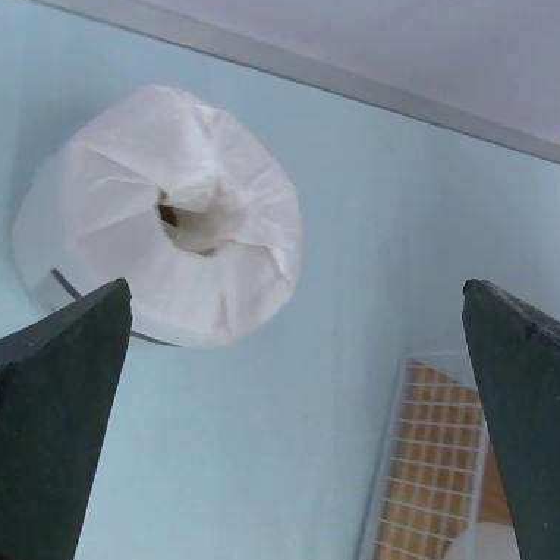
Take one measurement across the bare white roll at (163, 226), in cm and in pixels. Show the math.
Real span ≈ 9.5 cm
Endpoints: (133, 324), (202, 103)
Span in the image = √((202 - 133)² + (324 - 103)²) = 232 px
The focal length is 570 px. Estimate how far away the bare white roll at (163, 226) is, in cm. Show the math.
Depth = focal length · real span / span in the image = 570 · 9.5 / 232 = 23.3 cm
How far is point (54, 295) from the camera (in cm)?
24.9
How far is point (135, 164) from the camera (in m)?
0.22
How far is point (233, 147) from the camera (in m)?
0.25
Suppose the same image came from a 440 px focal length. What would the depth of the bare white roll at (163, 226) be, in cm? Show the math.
Depth = focal length · real span / span in the image = 440 · 9.5 / 232 = 18.0 cm
